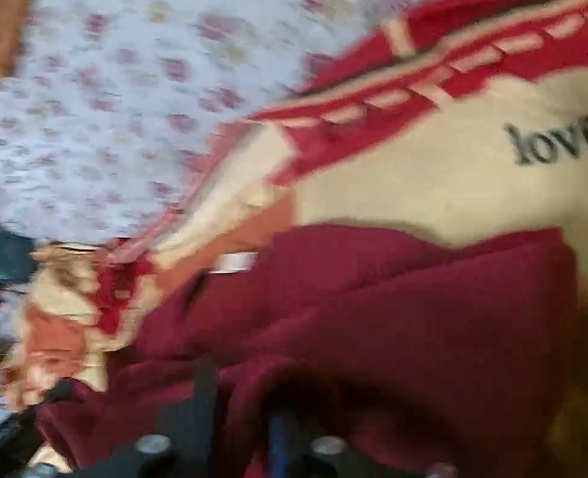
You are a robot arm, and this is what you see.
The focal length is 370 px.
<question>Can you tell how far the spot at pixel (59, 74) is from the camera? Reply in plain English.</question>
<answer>From the lens, the spot at pixel (59, 74) is about 35.5 centimetres away.</answer>
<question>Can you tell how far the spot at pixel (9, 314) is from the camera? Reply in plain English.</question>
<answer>From the lens, the spot at pixel (9, 314) is about 122.1 centimetres away.</answer>
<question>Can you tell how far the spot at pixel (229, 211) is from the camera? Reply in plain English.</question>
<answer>From the lens, the spot at pixel (229, 211) is about 36.3 centimetres away.</answer>
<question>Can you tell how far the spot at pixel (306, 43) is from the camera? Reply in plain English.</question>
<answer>From the lens, the spot at pixel (306, 43) is about 25.3 centimetres away.</answer>
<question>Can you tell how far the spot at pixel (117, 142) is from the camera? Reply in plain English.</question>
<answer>From the lens, the spot at pixel (117, 142) is about 40.2 centimetres away.</answer>
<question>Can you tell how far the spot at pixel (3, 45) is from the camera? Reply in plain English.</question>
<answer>From the lens, the spot at pixel (3, 45) is about 31.4 centimetres away.</answer>
